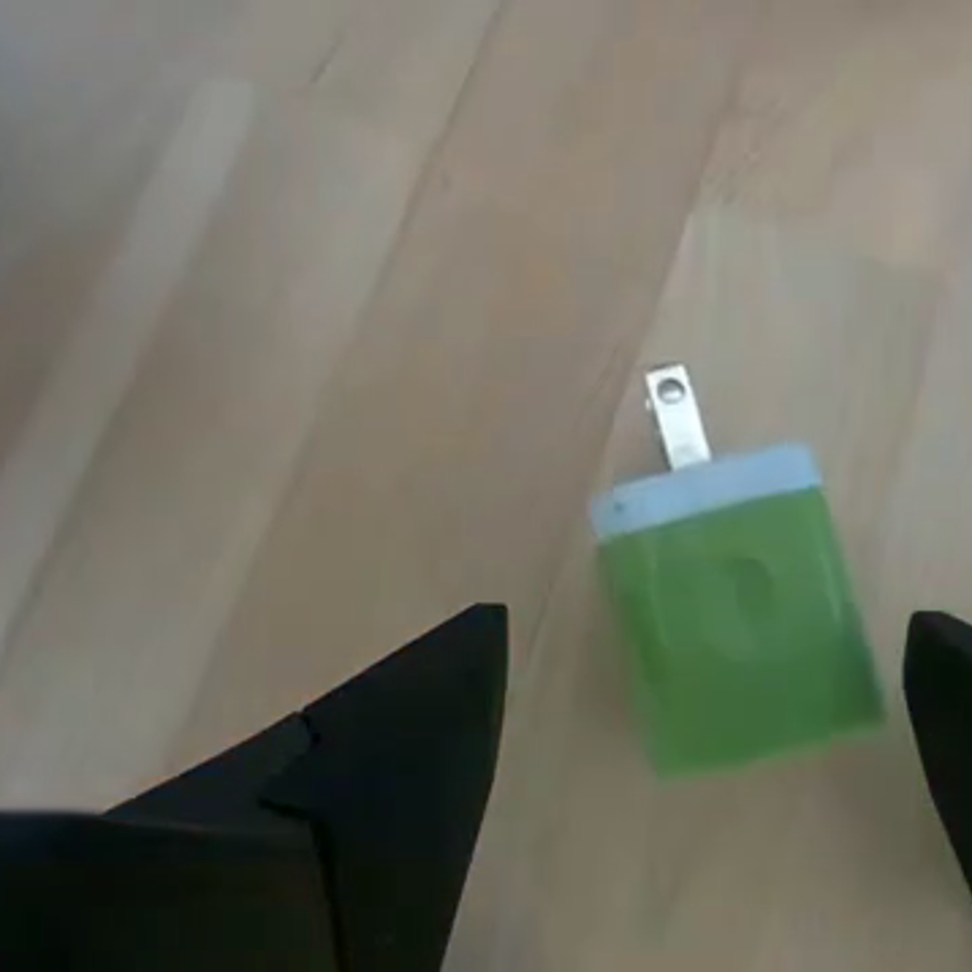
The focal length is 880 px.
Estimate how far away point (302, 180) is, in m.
0.156
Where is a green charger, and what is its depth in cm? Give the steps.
Pixel: (726, 574)
Endpoints: (609, 590), (835, 529)
Apparent size = sqrt((835 - 609)^2 + (590 - 529)^2) = 234 px
Actual size: about 3.0 cm
Distance from the camera = focal length * actual size / apparent size = 880 * 3.0 / 234 = 11.3 cm
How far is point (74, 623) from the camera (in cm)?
13.9
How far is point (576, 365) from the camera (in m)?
0.149
